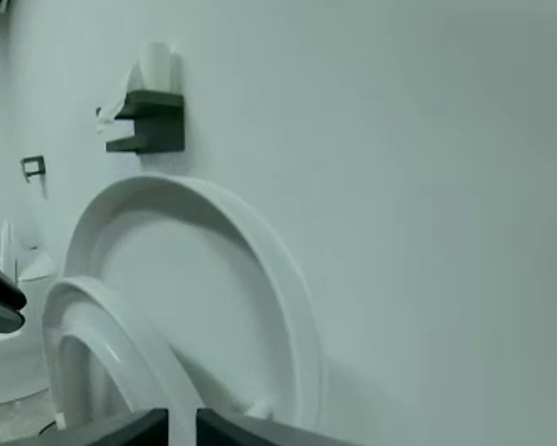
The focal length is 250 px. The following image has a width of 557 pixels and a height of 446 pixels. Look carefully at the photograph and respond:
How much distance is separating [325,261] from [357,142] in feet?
0.488

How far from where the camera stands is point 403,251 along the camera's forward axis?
300mm

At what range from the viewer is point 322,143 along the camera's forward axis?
0.331 metres

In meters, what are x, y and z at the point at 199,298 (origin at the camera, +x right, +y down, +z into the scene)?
(-0.065, 0.064, 0.203)

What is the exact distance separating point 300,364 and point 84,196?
91.2cm

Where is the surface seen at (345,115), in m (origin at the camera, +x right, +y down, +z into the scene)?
(0.081, -0.124, 0.312)

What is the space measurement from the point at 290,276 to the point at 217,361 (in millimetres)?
106

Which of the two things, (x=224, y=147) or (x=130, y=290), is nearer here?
(x=130, y=290)

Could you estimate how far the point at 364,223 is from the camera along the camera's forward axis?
0.320 meters

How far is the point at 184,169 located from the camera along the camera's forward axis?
0.456 metres

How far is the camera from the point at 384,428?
12.42 inches

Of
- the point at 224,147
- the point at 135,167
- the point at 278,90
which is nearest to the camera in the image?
the point at 278,90

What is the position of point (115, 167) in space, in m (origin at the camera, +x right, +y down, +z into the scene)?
(-0.411, -0.168, 0.585)

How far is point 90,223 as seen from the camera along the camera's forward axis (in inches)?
9.42

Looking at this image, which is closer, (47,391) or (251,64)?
(251,64)

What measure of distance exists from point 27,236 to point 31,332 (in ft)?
5.020

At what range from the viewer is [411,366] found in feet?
0.983

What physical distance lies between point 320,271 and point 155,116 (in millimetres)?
388

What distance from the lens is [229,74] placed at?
37.6 centimetres

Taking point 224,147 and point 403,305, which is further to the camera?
point 224,147

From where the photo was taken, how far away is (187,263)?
0.209m

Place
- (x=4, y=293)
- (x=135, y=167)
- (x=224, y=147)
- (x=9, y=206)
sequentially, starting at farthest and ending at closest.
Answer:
(x=9, y=206) → (x=135, y=167) → (x=224, y=147) → (x=4, y=293)

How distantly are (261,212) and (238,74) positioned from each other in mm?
207
